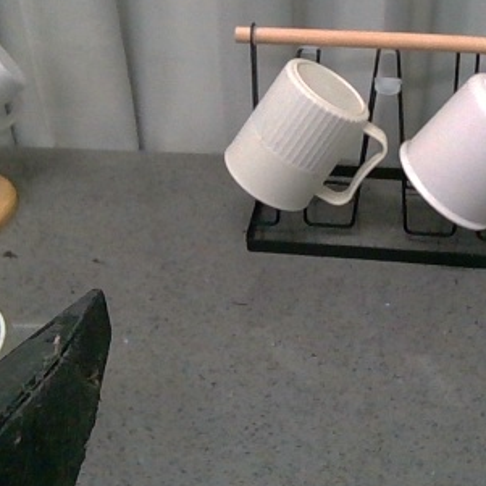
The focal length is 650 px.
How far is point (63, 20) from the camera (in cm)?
62.7
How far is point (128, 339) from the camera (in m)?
0.469
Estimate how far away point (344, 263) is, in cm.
54.2
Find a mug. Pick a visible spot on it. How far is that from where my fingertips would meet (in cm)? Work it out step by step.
Where the fingertips would meet: at (358, 307), depth ≈ 10.0 cm
Mug: at (283, 155), depth ≈ 48.7 cm
Ahead = object depth - fingertip depth = 48.7 - 10.0 = 38.7 cm
Right of the fingertips ≈ -2.6 cm
Down from the fingertips ≈ -2.8 cm
Total distance = √(ahead² + right² + down²) = √(38.7² + (-2.6)² + (-2.8)²) = 38.9 cm
